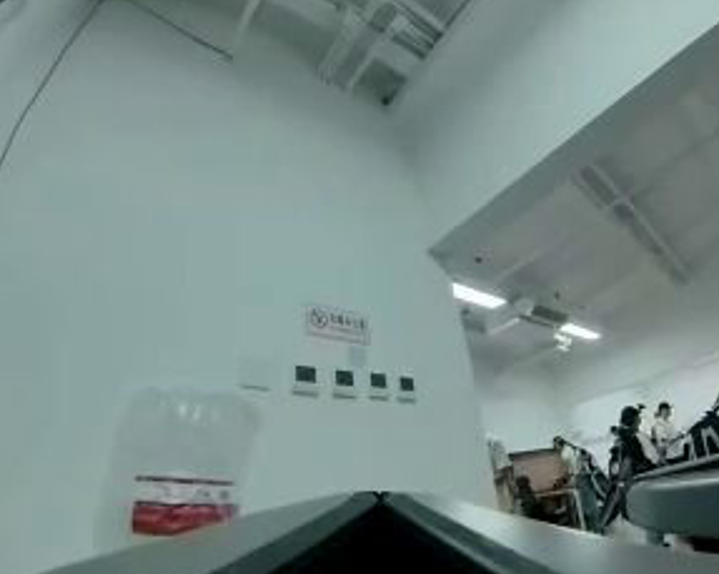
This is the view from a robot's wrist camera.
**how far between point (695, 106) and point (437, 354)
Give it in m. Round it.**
3.43 meters.

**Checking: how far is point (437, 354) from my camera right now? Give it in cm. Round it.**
155 centimeters.

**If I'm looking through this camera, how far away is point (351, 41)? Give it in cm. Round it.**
201 centimeters.

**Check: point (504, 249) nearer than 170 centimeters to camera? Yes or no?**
No.

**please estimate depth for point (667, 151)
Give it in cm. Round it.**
295 centimeters.

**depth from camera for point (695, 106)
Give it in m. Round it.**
2.50 meters.

